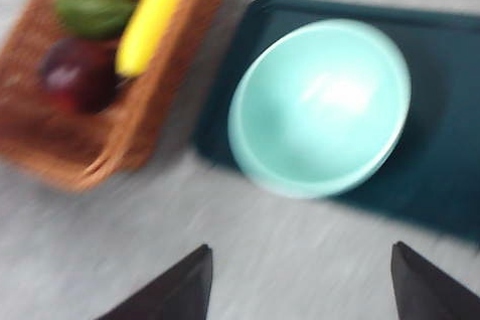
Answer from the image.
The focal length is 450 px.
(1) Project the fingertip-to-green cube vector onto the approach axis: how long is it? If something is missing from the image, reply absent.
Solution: absent
